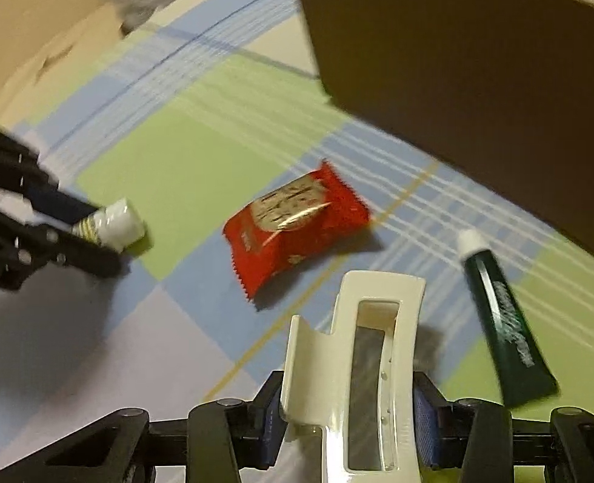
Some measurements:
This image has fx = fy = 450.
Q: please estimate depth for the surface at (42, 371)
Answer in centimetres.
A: It's roughly 22.6 cm from the lens.
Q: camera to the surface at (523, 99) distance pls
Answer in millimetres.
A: Roughly 159 mm.
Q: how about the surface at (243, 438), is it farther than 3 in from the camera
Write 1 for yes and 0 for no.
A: 1
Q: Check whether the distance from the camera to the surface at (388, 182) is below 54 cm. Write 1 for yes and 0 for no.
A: 1
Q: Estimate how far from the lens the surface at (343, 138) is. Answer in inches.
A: About 10.6 in from the camera.
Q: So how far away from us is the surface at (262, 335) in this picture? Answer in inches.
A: The depth is 8.0 in.
